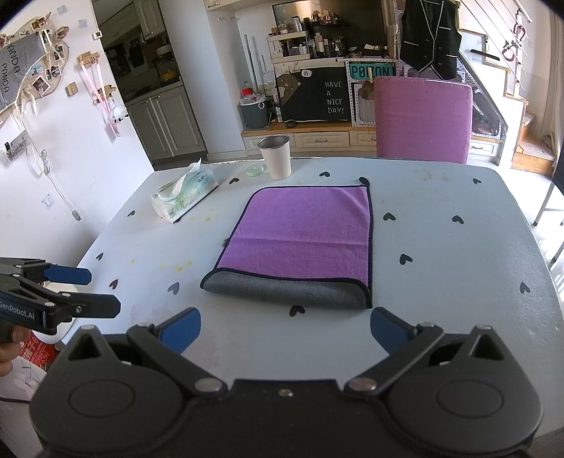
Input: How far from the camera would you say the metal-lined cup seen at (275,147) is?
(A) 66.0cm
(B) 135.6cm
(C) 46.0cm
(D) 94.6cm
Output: A
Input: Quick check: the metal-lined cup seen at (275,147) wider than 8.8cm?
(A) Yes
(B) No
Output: B
